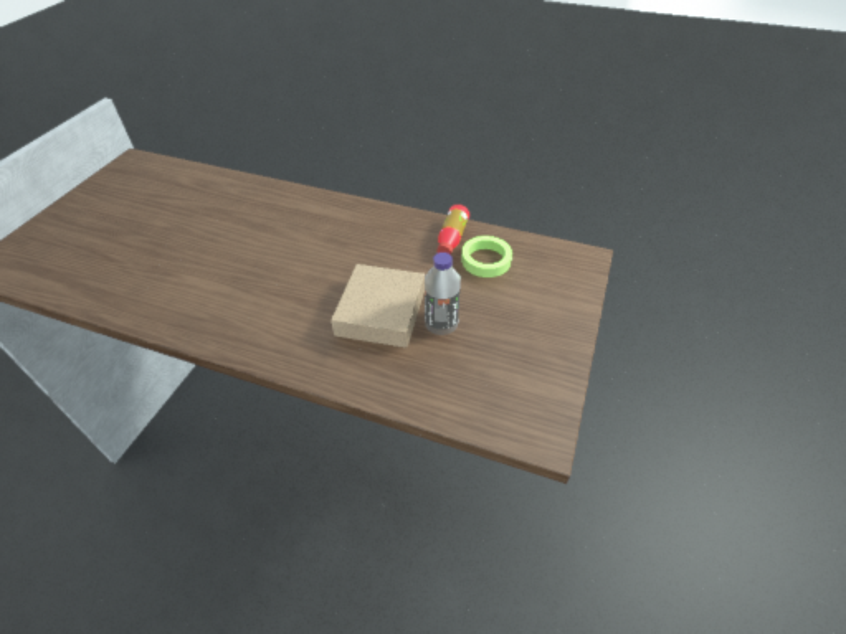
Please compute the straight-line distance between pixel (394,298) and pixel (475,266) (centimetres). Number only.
19.2
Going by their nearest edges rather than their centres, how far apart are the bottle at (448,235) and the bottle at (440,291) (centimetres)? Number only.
14.1
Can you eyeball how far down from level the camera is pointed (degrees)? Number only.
48
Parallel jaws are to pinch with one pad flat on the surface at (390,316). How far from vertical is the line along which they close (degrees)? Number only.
0
